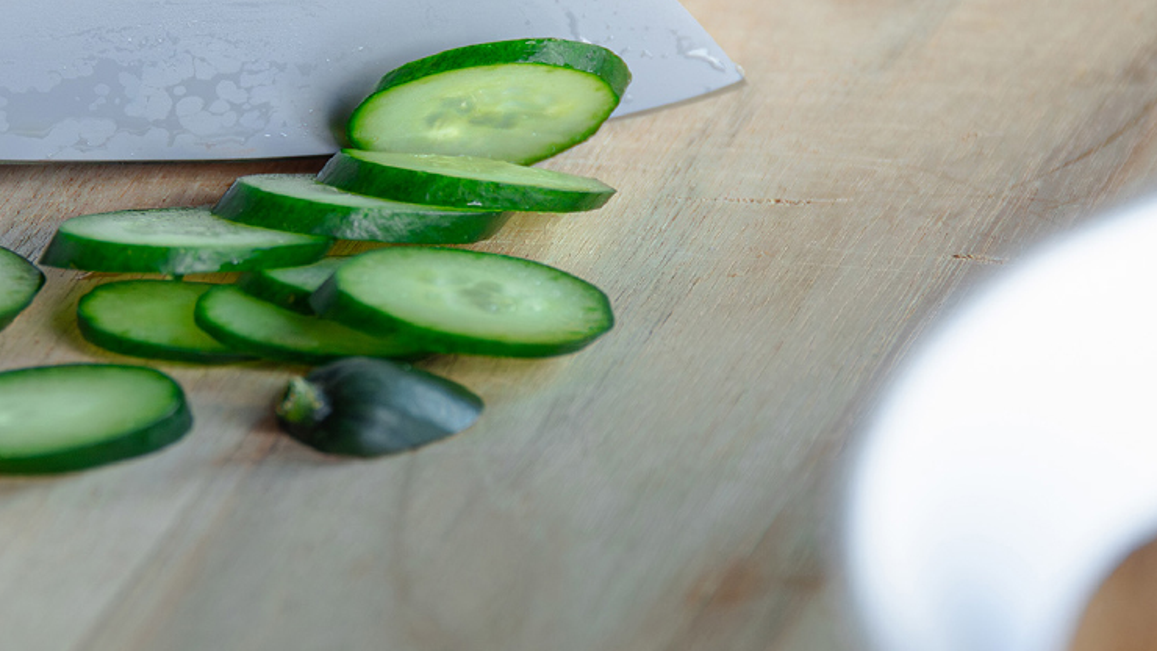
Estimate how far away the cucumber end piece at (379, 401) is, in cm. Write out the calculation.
Edge pixels: (280, 399), (477, 417)
Physical size ≈ 2.4 cm
Apparent size = √((477 − 280)² + (417 − 399)²) = 198 px
Focal length ≈ 7320 px
Depth = focal length × physical size / apparent size = 7320 × 2.4 / 198 = 88.7 cm
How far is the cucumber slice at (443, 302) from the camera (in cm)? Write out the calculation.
Edge pixels: (317, 289), (612, 315)
Physical size ≈ 3.7 cm
Apparent size = √((612 − 317)² + (315 − 289)²) = 296 px
Depth = focal length × physical size / apparent size = 7320 × 3.7 / 296 = 91.5 cm
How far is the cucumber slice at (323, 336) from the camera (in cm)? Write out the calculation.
Edge pixels: (206, 289), (428, 357)
Physical size ≈ 2.9 cm
Apparent size = √((428 − 206)² + (357 − 289)²) = 232 px
Depth = focal length × physical size / apparent size = 7320 × 2.9 / 232 = 91.5 cm
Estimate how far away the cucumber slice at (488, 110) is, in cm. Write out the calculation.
Edge pixels: (361, 102), (619, 101)
Physical size ≈ 3.3 cm
Apparent size = √((619 − 361)² + (102 − 101)²) = 258 px
Depth = focal length × physical size / apparent size = 7320 × 3.3 / 258 = 93.6 cm
